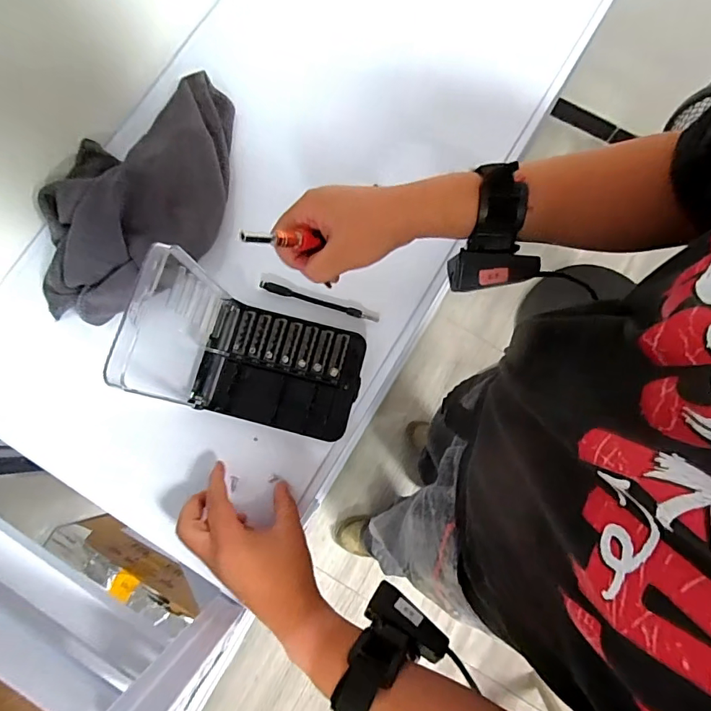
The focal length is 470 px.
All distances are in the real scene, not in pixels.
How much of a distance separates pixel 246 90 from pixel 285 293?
24.4 centimetres

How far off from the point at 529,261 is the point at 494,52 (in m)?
0.906

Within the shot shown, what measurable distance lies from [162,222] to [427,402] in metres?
1.059

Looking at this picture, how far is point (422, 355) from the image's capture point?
1406mm

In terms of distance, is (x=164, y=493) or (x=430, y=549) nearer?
(x=164, y=493)

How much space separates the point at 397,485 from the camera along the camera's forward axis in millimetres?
1333

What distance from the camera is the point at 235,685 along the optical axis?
1.182 meters

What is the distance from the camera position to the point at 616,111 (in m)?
1.286

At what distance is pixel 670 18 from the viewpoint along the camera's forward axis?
1.032m

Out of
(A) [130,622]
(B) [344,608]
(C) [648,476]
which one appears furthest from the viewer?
(B) [344,608]

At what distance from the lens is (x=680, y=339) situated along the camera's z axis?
0.734 feet

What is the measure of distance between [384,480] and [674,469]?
120.1cm

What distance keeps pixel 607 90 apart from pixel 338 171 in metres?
1.036

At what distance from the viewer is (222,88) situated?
528 mm

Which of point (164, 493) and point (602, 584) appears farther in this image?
point (164, 493)

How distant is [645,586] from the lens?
0.196 meters

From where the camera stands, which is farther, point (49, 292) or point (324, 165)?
point (324, 165)

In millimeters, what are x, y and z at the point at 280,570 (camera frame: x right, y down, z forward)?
(-59, 171, 376)

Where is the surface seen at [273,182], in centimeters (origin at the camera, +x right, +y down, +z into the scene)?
(-9.1, -19.2, 52.3)

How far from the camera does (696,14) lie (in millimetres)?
1026

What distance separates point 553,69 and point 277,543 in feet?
3.938

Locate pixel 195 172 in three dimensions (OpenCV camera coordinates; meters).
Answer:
(-0.162, -0.186, 0.479)

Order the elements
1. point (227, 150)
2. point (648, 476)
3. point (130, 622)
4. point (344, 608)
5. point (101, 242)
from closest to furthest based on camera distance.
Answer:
1. point (648, 476)
2. point (130, 622)
3. point (101, 242)
4. point (227, 150)
5. point (344, 608)
